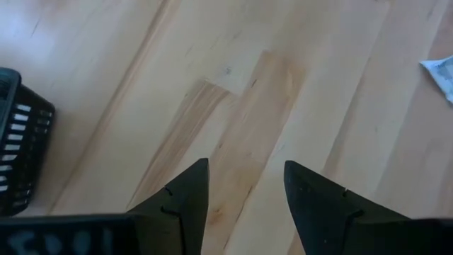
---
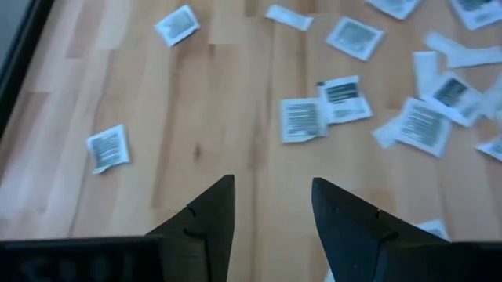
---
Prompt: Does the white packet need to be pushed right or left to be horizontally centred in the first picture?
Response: left

